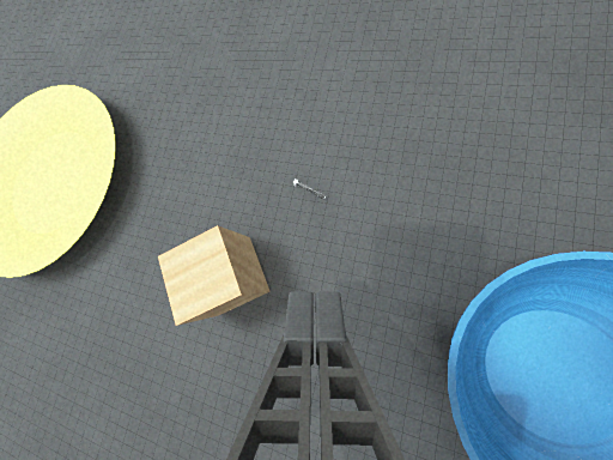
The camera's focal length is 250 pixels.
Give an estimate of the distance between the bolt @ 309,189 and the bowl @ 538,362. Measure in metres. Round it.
The bowl @ 538,362 lies at a distance from the bolt @ 309,189 of about 0.15 m.
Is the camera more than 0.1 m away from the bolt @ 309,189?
Yep.
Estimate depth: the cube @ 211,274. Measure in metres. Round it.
Along the camera's viewing axis, the cube @ 211,274 is 0.13 m out.
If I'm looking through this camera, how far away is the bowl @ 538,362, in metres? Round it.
The bowl @ 538,362 sits 0.12 m from the camera.
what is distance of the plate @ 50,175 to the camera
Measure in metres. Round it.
The plate @ 50,175 appears at a camera distance of 0.23 m.
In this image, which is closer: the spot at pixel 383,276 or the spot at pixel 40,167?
Weighing the spot at pixel 383,276 against the spot at pixel 40,167 for camera distance, the nearer is the spot at pixel 383,276.
